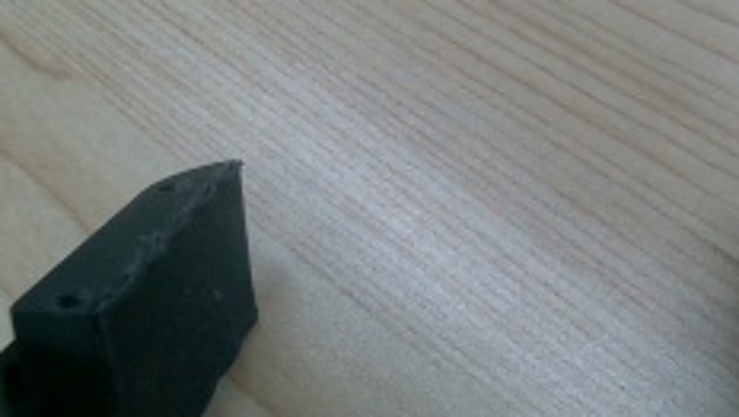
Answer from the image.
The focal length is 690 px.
point <173, 205> range from camera: 7.9 centimeters
point <434, 49> distance from viewpoint: 12.2 centimeters
viewer distance to point <65, 157>: 12.1 centimeters
measured depth of point <390, 374>: 9.9 centimeters
point <539, 163> z-depth: 11.0 centimeters
viewer distance to point <460, 300>: 10.2 centimeters
true distance point <65, 157> to point <460, 300>: 6.9 centimeters
Euclidean distance point <173, 205> to point <390, 374>: 3.9 centimeters
